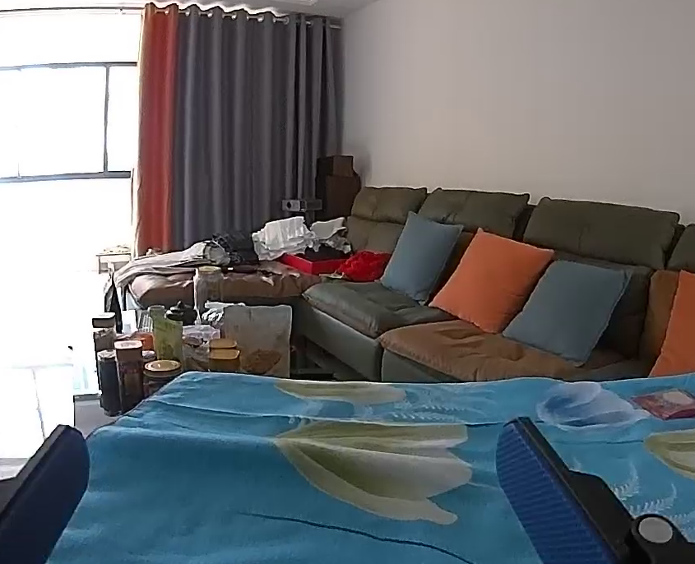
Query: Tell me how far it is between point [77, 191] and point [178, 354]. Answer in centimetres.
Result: 308.3 cm
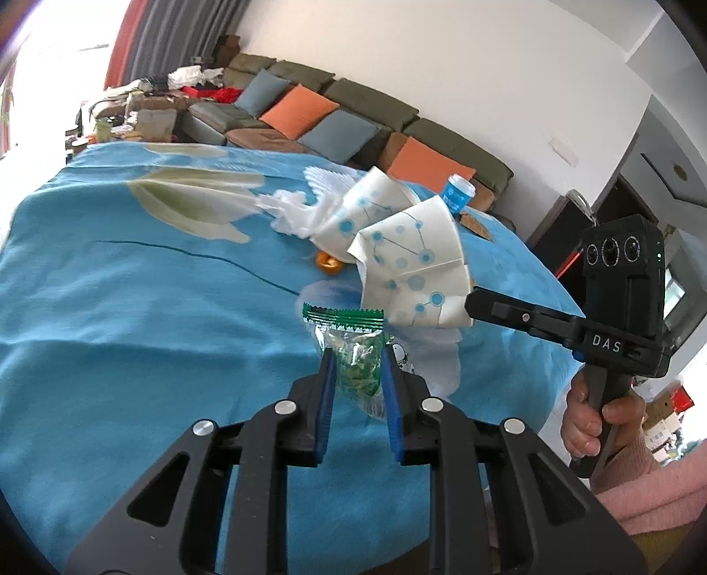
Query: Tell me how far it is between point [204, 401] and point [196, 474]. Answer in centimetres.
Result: 7.9 cm
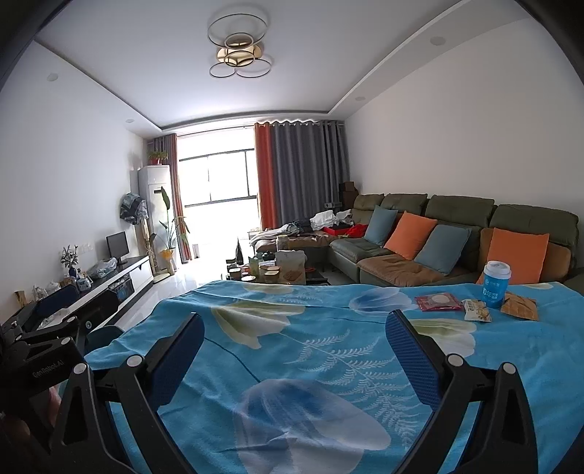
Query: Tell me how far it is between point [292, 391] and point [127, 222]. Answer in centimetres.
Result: 349.6 cm
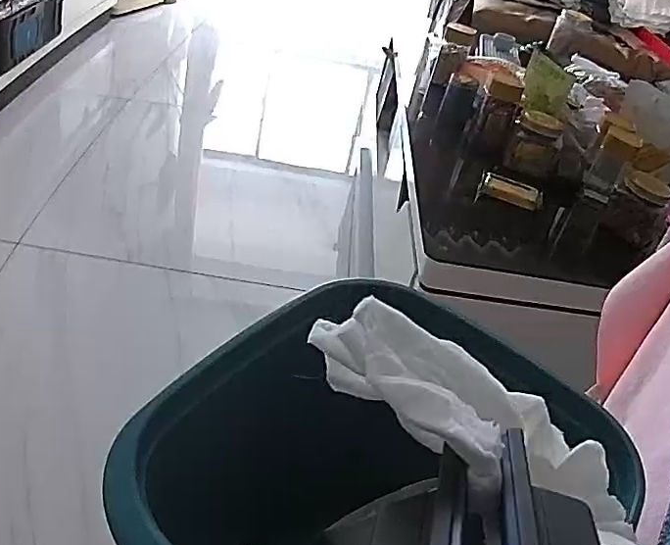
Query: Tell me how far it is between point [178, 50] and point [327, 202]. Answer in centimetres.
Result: 118.7 cm
